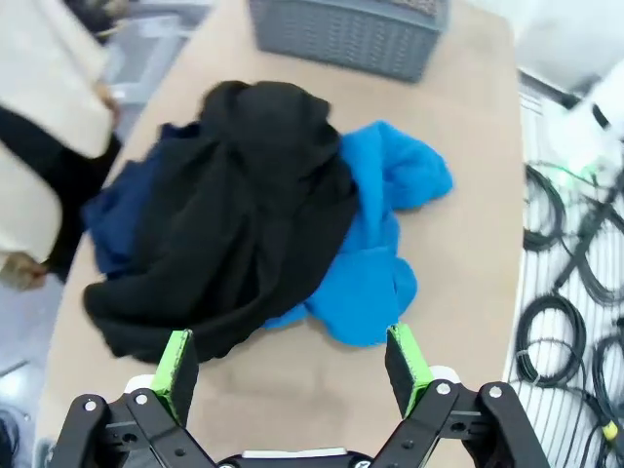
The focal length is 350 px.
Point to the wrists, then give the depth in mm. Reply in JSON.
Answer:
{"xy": [104, 96], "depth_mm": 621}

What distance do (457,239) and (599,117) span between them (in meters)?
0.444

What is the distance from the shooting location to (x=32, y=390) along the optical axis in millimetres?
1122

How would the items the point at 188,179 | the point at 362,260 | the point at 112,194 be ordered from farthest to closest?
the point at 112,194 > the point at 362,260 > the point at 188,179

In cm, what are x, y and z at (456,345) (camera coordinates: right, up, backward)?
(17.9, -13.4, -39.7)

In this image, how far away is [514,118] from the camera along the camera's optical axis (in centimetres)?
50.0

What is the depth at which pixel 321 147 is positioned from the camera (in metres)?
0.330

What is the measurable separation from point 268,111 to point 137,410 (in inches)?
10.79

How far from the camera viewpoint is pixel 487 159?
1.559 ft

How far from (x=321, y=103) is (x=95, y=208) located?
31.0 cm

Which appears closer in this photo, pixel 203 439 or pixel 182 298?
pixel 182 298

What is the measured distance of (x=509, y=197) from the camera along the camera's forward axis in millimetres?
458

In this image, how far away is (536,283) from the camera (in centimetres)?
56.9

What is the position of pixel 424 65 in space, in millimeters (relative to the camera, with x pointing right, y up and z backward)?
(169, 257, -470)

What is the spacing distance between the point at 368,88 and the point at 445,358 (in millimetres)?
400

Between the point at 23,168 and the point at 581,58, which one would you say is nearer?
the point at 23,168

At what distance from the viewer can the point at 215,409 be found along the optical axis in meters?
0.369

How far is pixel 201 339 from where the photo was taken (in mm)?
267
